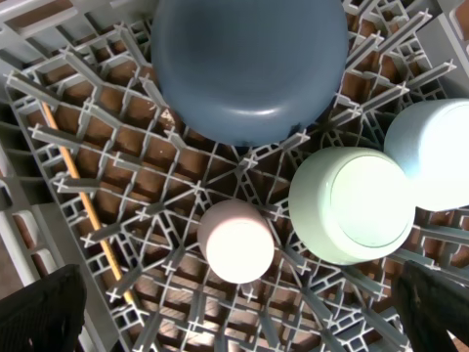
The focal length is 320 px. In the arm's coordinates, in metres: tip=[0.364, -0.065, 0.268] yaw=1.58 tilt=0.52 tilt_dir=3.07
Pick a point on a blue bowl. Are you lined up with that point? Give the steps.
Blue bowl: at (249, 54)
Spot straight below the gripper: (225, 235)
Offset right in the image ≈ 0.019 m
Offset up in the image ≈ 0.158 m
Image right, in the arm's axes = (cos(yaw), sin(yaw)) = (cos(1.58), sin(1.58)) = (-0.009, 1.000)
Image up, in the arm's axes = (-sin(yaw), cos(yaw)) = (-1.000, -0.009)
Move = offset right × image right + offset up × image up = 0.019 × (-0.009, 1.000) + 0.158 × (-1.000, -0.009) = (-0.158, 0.018) m
New position = tip + move = (0.364, -0.065) + (-0.158, 0.018) = (0.206, -0.047) m
Length of the move = √((-0.158)² + 0.018²) = 0.159 m
Lined up (within 0.02 m)? 0.159 ≥ 0.02, so no
